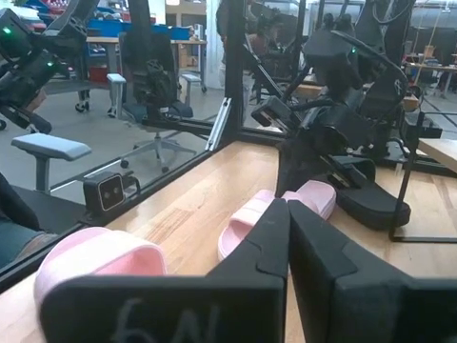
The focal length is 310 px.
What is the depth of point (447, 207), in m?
0.52
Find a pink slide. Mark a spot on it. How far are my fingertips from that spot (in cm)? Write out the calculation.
Where the fingertips would meet: pixel (285, 225), depth ≈ 10.9 cm
Pink slide: pixel (102, 252), depth ≈ 27.0 cm
Ahead = object depth − fingertip depth = 27.0 − 10.9 = 16.1 cm
Right of the fingertips ≈ -14.5 cm
Down from the fingertips ≈ 5.2 cm
Distance = √(ahead² + right² + down²) = √(16.1² + (-14.5)² + 5.2²) = 22.3 cm
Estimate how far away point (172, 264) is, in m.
0.35
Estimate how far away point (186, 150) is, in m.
2.88
